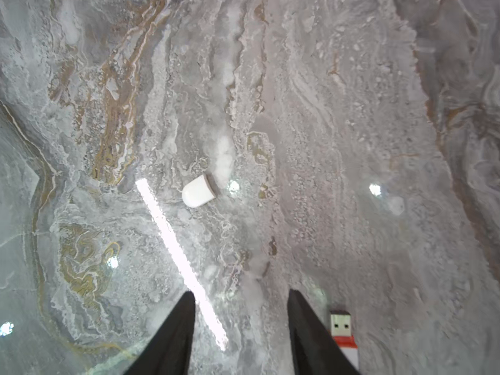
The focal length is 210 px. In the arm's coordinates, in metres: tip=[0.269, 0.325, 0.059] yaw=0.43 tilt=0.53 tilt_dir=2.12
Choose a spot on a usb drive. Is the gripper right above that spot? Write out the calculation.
Usb drive: at (342, 328)
Spot straight below the gripper: (245, 269)
Error right in the image ≈ 0.060 m
Error up in the image ≈ -0.030 m
Image right, in the arm's axes = (cos(yaw), sin(yaw)) = (cos(0.43), sin(0.43)) = (0.909, 0.417)
Image up, in the arm's axes = (-sin(yaw), cos(yaw)) = (-0.417, 0.909)
Move = error right × image right + error up × image up = 0.060 × (0.909, 0.417) + (-0.030) × (-0.417, 0.909) = (0.067, -0.002) m
New position = tip + move = (0.269, 0.325) + (0.067, -0.002) = (0.336, 0.323) m
Distance to move = √(0.067² + (-0.002)²) = 0.067 m
Lined up (within 0.02 m)? 0.067 ≥ 0.02, so no
